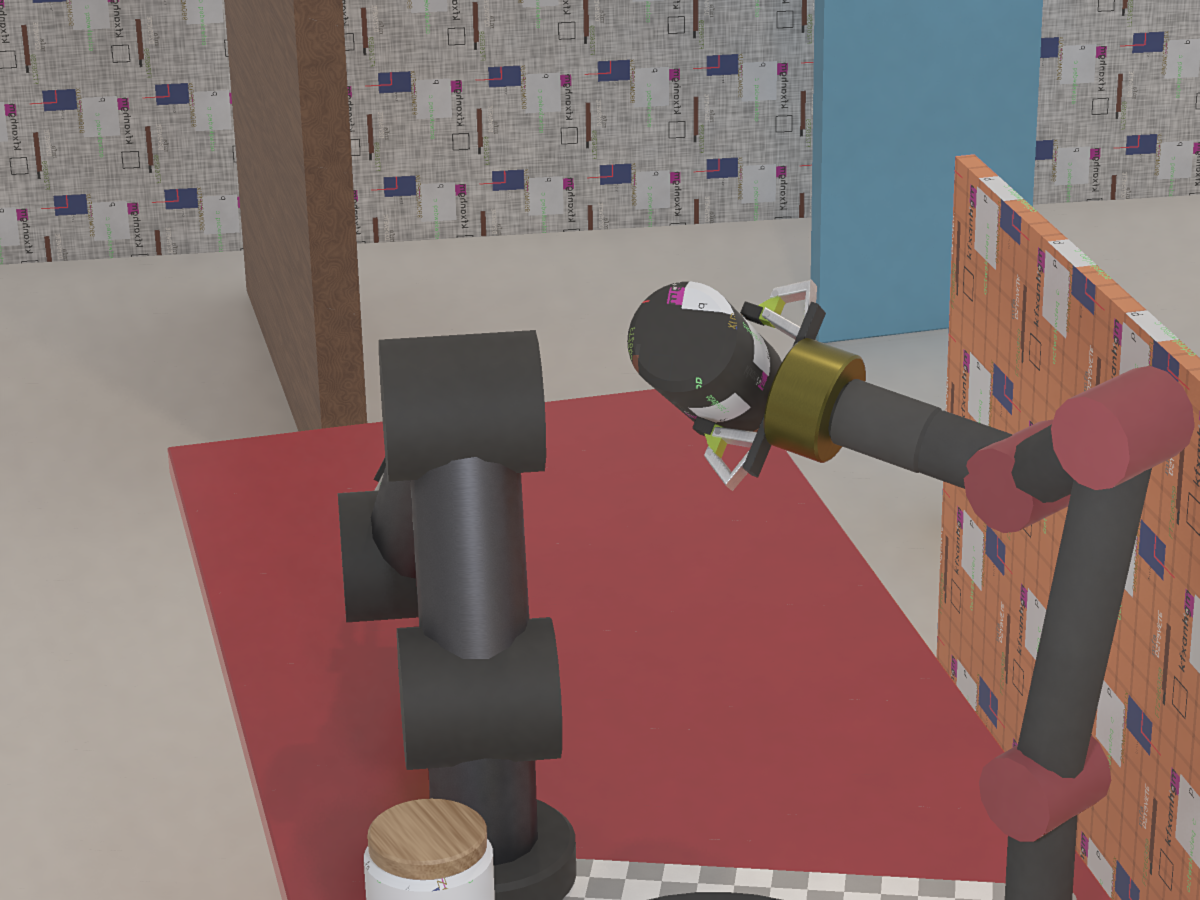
[request] Nearer to camera: the spot at (930,694), or the spot at (930,455)?
[reply] The spot at (930,455).
[request] How far away from the viewer does the jar at pixel (429,853) sit (metres)?
[reply] 1.85 metres.
[request] Using depth, how far is the jar at pixel (429,853) from the spot at (1198,766) (metres)?
[reply] 0.83 metres.
[request] What's the camera's distance to the spot at (512,747) (metres)?
[reply] 1.95 metres.
